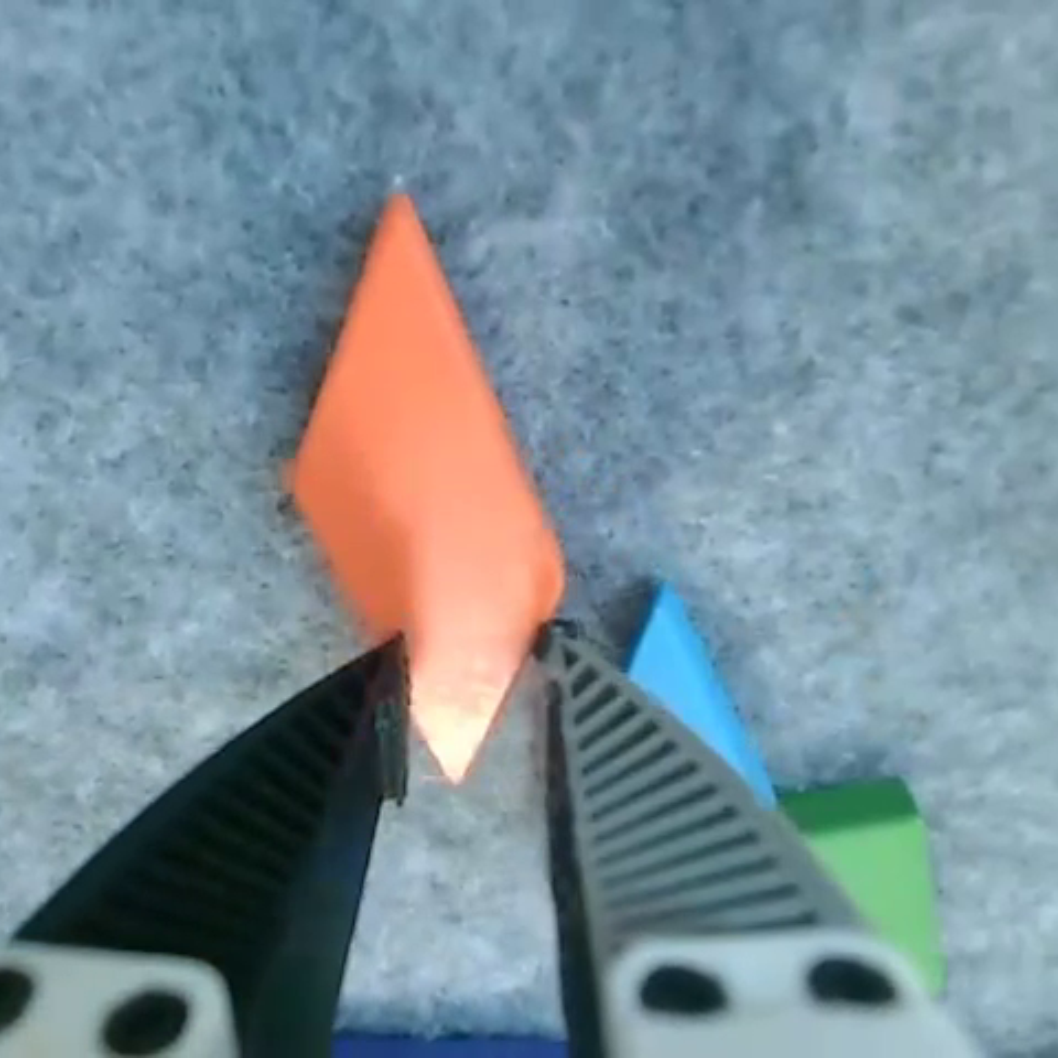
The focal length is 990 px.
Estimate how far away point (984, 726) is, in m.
0.129
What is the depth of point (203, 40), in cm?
10.0
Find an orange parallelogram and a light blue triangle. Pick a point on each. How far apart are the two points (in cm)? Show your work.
Orange parallelogram: at (419, 508), depth ≈ 11.4 cm
Light blue triangle: at (691, 686), depth ≈ 12.0 cm
Offset across the image ≈ 3.9 cm
Depth offset = 12.0 - 11.4 = 0.6 cm
Distance = √(offset across the image² + depth offset²) = √(3.9² + 0.6²) = 3.9 cm
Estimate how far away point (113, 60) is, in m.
0.102
